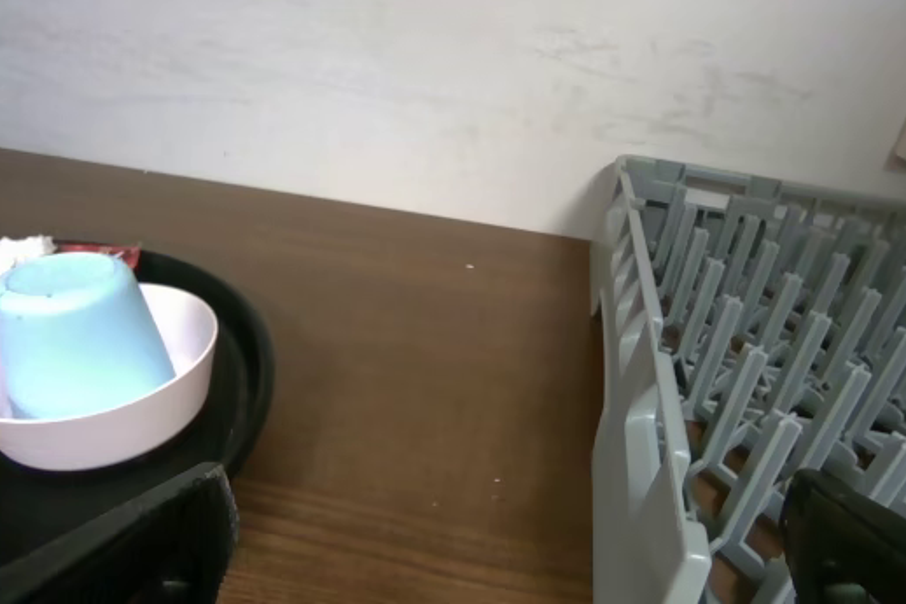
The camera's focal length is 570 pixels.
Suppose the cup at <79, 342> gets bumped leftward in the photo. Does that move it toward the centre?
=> no
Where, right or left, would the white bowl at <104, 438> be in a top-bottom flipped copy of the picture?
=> left
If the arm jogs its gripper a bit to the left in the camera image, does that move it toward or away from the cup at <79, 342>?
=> toward
